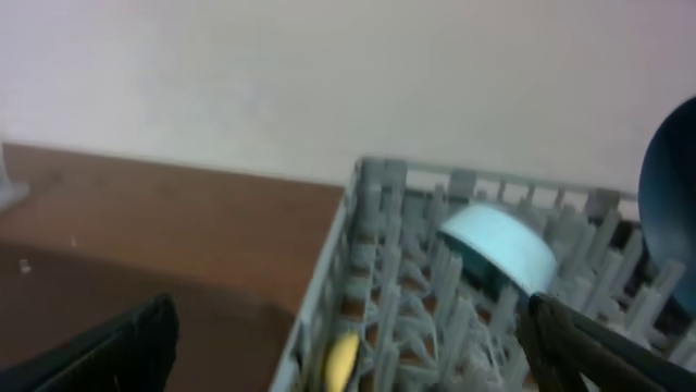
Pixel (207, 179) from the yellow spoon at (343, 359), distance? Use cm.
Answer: 44.6 centimeters
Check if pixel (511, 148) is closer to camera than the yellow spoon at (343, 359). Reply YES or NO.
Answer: NO
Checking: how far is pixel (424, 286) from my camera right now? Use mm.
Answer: 387 millimeters
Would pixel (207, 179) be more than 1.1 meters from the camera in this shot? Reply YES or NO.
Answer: NO
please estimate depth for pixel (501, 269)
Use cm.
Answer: 28.6 centimeters
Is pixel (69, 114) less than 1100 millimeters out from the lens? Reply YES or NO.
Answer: YES
